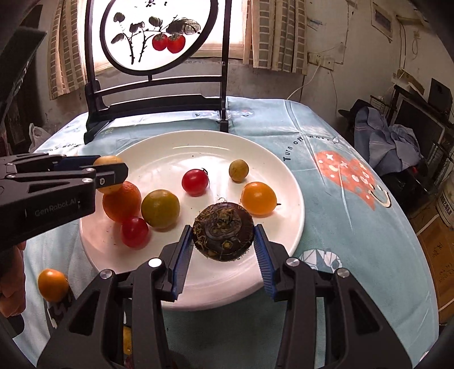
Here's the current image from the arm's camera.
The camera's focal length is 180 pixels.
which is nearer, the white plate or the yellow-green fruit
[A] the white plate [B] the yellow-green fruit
B
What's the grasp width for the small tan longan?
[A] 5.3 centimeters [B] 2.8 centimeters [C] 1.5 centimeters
B
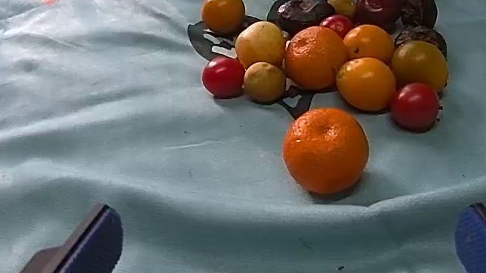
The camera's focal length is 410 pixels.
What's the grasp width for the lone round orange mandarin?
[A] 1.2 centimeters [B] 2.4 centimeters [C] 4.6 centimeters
C
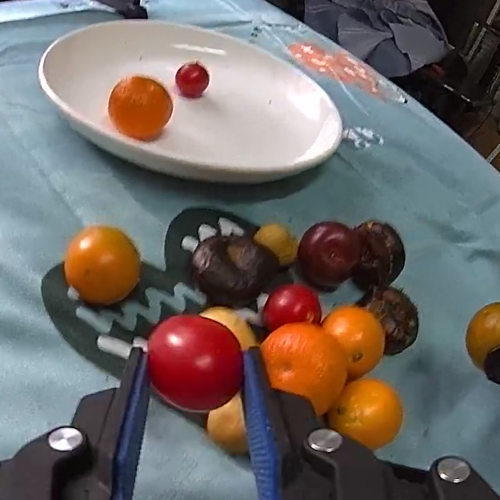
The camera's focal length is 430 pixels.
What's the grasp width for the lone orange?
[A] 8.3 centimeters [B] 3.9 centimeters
B
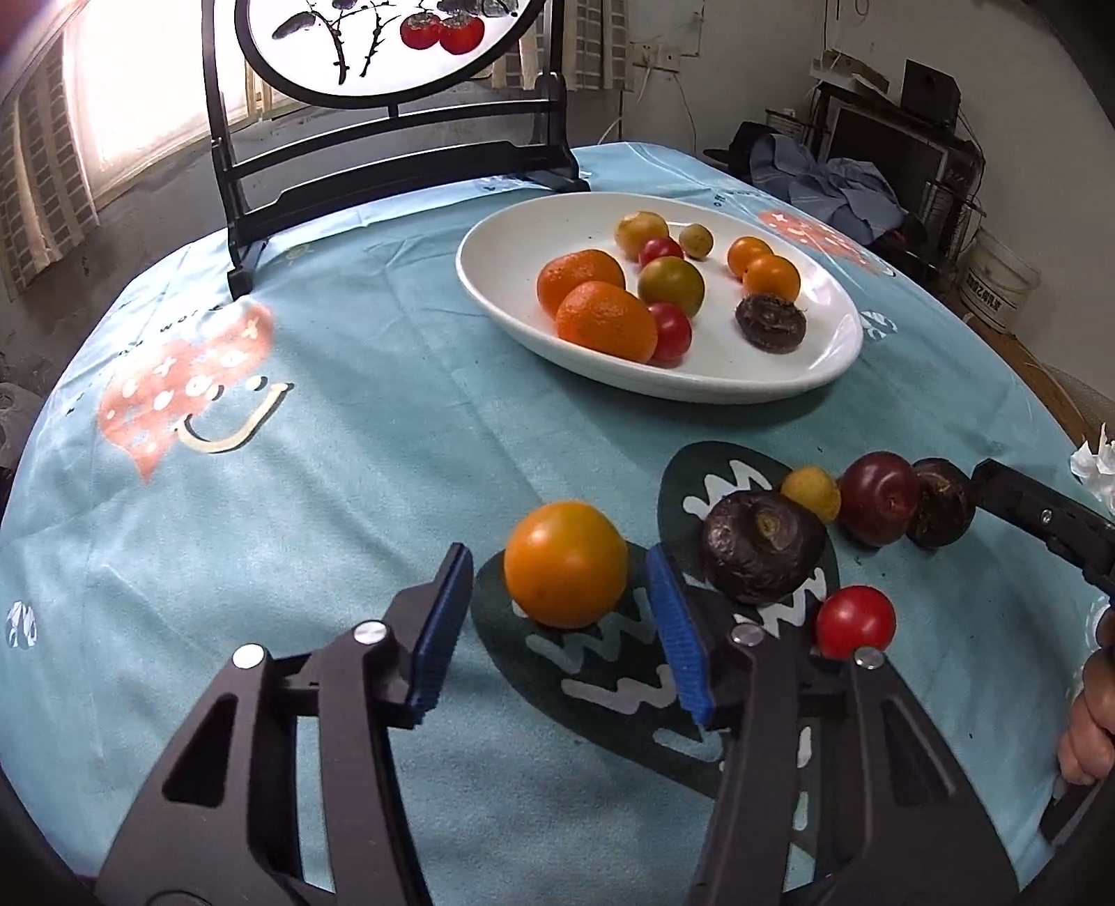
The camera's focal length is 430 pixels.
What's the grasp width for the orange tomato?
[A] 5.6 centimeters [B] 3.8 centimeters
B
